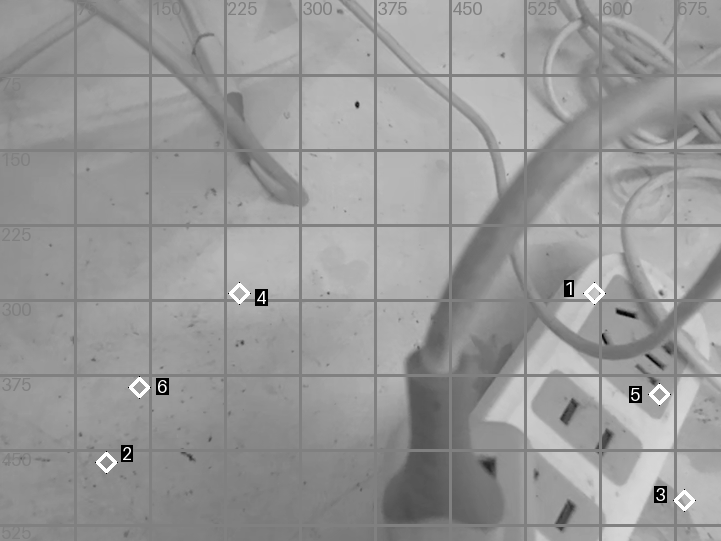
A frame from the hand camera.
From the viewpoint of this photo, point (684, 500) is 17.6 centimeters away.
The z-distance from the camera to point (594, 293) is 17.3 centimeters.
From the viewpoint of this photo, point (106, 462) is 16.0 centimeters away.
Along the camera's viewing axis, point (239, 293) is 18.7 centimeters out.
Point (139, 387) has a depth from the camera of 17.0 centimeters.
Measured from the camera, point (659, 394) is 16.0 centimeters away.
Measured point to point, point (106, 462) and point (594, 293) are 14.7 centimeters apart.
